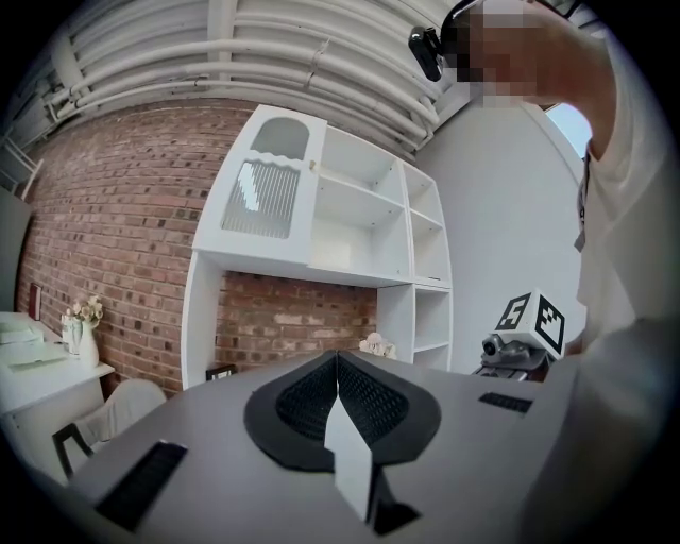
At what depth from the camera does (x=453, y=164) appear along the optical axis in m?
0.978

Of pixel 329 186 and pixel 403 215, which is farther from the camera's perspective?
pixel 403 215

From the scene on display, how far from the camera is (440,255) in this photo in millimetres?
758

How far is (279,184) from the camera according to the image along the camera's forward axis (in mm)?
425

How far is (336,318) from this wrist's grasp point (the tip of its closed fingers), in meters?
0.671

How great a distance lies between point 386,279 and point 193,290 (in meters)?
0.582

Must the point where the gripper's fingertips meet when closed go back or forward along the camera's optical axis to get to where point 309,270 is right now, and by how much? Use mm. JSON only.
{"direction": "forward", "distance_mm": 363}

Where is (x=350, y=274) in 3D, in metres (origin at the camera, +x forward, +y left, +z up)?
(0.500, -0.033, -0.006)

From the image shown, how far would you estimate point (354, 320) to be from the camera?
0.795m

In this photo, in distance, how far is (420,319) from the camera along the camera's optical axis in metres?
0.817

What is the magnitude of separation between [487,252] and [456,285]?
0.289 meters

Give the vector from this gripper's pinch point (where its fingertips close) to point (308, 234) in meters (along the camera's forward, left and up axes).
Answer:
(0.313, 0.091, 0.158)

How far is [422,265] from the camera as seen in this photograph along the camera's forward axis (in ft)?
2.803

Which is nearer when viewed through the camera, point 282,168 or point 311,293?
point 282,168

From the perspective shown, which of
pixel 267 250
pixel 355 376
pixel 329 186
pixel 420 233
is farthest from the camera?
pixel 420 233

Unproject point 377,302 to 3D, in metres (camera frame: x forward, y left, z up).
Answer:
(0.764, -0.186, -0.144)

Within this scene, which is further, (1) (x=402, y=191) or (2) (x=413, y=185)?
(2) (x=413, y=185)

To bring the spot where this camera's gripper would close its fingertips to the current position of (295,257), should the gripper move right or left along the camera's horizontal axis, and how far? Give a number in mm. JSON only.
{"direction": "left", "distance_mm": 119}

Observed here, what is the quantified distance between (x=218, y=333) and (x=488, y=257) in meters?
1.440

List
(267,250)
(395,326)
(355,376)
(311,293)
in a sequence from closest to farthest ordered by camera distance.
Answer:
(355,376)
(267,250)
(395,326)
(311,293)

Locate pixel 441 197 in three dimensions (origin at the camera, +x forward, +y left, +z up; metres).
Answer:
(1.092, -0.816, 0.608)

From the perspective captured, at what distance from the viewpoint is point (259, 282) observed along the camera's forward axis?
64.6 centimetres

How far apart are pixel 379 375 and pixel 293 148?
0.643 meters

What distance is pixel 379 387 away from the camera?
0.211 ft

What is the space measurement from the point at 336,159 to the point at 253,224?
0.634 meters

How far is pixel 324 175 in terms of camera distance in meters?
0.506

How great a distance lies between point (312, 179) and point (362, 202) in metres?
0.249
